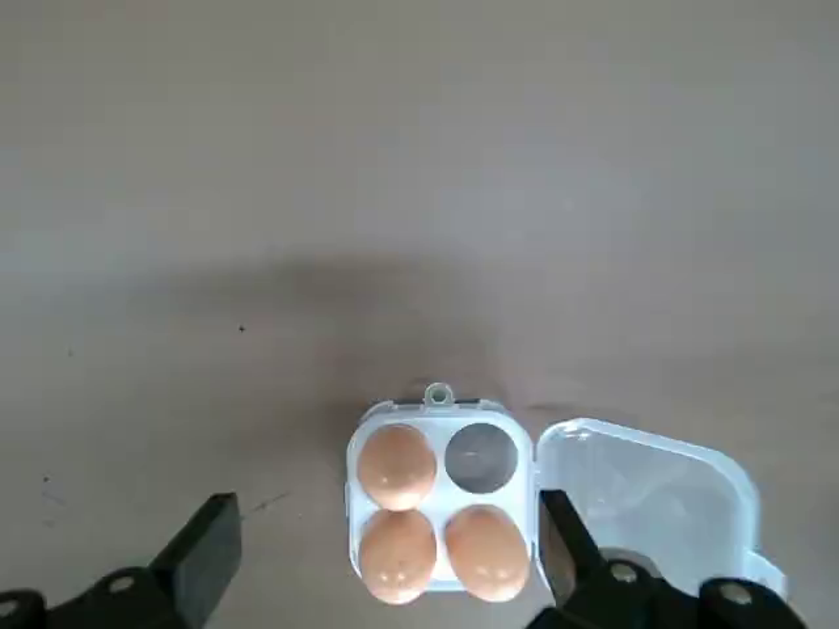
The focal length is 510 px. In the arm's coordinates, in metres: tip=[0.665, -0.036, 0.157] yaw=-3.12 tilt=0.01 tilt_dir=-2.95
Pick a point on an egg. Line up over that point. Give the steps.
Egg: pixel (397, 467)
Spot straight below the gripper: (404, 379)
Error right in the image ≈ -0.003 m
Error up in the image ≈ -0.034 m
Image right, in the arm's axes = (cos(yaw), sin(yaw)) = (cos(-3.12), sin(-3.12)) = (-1.000, -0.022)
Image up, in the arm's axes = (-sin(yaw), cos(yaw)) = (0.022, -1.000)
Move = error right * image right + error up * image up = -0.003 * (-1.000, -0.022) + (-0.034) * (0.022, -1.000) = (0.002, 0.034) m
Target = tip + move = (0.665, -0.036) + (0.002, 0.034) = (0.667, -0.002) m
Length of the move = sqrt(0.002^2 + 0.034^2) = 0.034 m
Already lined up (within 0.02 m)? 0.034 >= 0.02, so no
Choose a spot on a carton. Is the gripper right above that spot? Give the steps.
Carton: pixel (441, 495)
Spot straight below the gripper: (404, 379)
Error right in the image ≈ 0.020 m
Error up in the image ≈ -0.060 m
Image right, in the arm's axes = (cos(yaw), sin(yaw)) = (cos(-3.12), sin(-3.12)) = (-1.000, -0.022)
Image up, in the arm's axes = (-sin(yaw), cos(yaw)) = (0.022, -1.000)
Move = error right * image right + error up * image up = 0.020 * (-1.000, -0.022) + (-0.060) * (0.022, -1.000) = (-0.021, 0.060) m
Target = tip + move = (0.665, -0.036) + (-0.021, 0.060) = (0.644, 0.024) m
Length of the move = sqrt((-0.021)^2 + 0.060^2) = 0.064 m
Lined up (within 0.02 m)? 0.064 >= 0.02, so no
